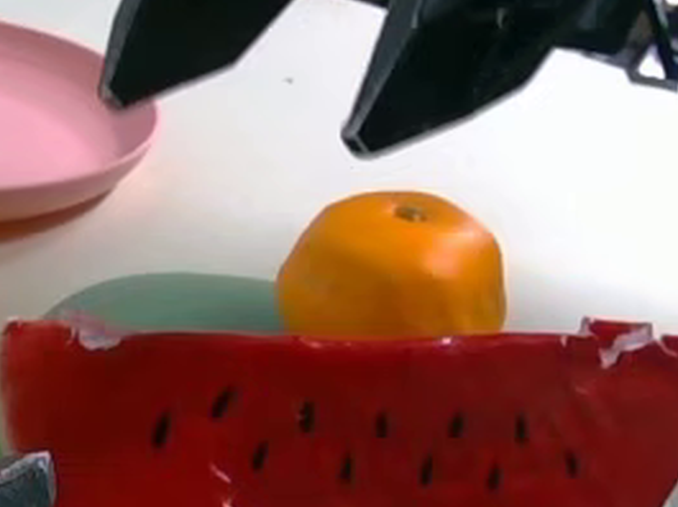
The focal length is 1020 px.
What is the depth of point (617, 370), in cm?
22.1
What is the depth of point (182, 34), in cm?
20.6
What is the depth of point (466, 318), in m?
0.312
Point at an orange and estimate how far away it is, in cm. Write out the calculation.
Position in the image: (392, 262)
Edges: (285, 265), (500, 265)
Span in the image = 500 − 285 = 215 px
Real span ≈ 6.8 cm
Depth = focal length × real span ÷ span in the image = 1020 × 6.8 ÷ 215 = 32.3 cm
